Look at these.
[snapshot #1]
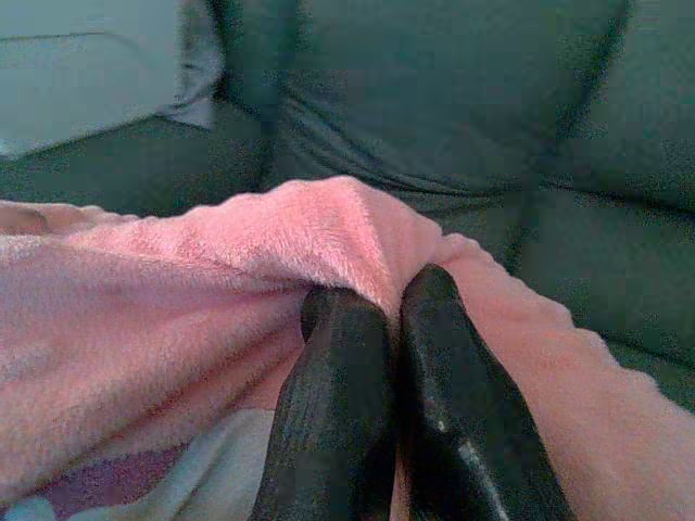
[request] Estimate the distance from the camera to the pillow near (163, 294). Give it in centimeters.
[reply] 9.5 cm.
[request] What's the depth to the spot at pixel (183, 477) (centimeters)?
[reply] 8.6 cm.
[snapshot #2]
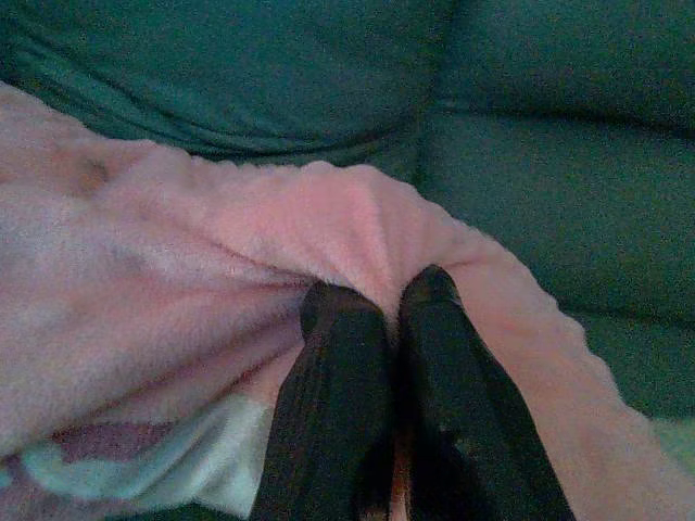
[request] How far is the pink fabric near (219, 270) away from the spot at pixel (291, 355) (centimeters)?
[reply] 2.5 cm.
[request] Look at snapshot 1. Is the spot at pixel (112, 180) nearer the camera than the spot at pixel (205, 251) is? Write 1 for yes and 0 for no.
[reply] 0
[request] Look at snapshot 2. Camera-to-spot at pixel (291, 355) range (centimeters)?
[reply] 10.0 cm.
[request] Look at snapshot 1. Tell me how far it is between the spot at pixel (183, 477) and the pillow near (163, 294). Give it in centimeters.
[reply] 3.7 cm.
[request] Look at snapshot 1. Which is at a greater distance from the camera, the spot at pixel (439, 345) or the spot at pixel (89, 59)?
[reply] The spot at pixel (89, 59).
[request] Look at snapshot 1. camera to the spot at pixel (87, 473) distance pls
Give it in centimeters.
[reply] 7.8 cm.
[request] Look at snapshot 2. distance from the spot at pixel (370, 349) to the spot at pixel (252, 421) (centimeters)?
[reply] 3.9 cm.
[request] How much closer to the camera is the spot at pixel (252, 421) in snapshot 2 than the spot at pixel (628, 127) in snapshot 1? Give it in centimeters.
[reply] 57.8 cm.
